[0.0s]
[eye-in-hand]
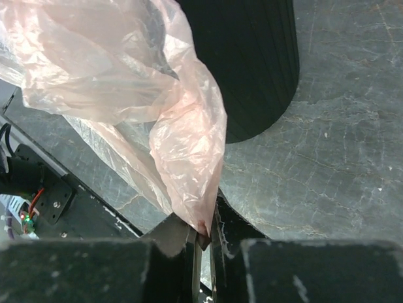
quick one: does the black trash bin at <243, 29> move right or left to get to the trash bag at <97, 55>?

left

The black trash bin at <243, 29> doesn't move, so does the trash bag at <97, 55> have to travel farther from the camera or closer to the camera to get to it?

farther

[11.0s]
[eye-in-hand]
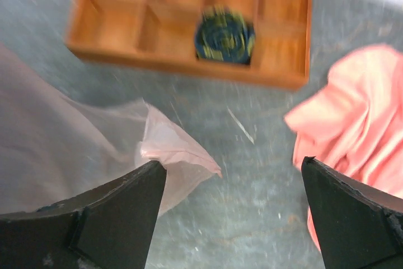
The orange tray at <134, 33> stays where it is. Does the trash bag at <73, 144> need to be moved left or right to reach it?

right

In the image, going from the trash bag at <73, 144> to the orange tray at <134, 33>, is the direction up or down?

up

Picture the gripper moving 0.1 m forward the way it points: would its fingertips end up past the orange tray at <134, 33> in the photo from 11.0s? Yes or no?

no

